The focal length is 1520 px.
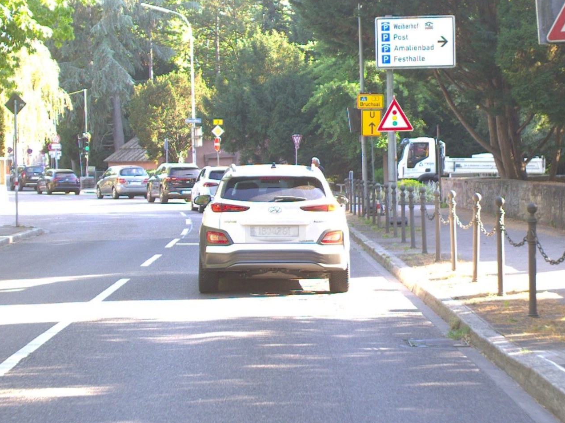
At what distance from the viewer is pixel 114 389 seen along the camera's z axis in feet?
34.2

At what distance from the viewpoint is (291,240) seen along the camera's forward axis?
17780 mm

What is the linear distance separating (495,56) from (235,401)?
33.5 metres

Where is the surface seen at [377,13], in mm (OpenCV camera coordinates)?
(2588, -5381, 41562)

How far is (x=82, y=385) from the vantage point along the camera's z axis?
1049cm

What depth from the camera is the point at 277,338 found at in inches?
522

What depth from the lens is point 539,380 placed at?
33.4ft

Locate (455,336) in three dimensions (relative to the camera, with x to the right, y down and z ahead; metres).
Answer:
(1.57, 1.12, 13.78)

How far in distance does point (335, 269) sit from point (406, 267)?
4115 millimetres

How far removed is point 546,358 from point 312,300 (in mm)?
6166

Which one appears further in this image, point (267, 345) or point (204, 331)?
point (204, 331)

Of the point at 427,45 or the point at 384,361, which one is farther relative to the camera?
the point at 427,45

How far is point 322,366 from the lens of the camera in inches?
455

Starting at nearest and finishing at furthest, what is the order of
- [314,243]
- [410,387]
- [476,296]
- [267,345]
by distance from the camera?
1. [410,387]
2. [267,345]
3. [476,296]
4. [314,243]

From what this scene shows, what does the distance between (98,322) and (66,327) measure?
37cm

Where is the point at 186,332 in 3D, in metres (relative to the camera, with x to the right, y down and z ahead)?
(-0.87, 1.09, 13.76)

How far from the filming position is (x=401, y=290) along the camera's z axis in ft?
60.3

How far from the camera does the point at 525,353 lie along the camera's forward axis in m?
11.7

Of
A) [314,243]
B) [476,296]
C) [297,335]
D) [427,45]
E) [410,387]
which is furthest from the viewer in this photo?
[427,45]

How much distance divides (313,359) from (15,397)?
2826 mm

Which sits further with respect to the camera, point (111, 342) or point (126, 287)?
point (126, 287)

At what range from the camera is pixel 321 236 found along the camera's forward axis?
17.8 m

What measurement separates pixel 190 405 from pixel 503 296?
284 inches
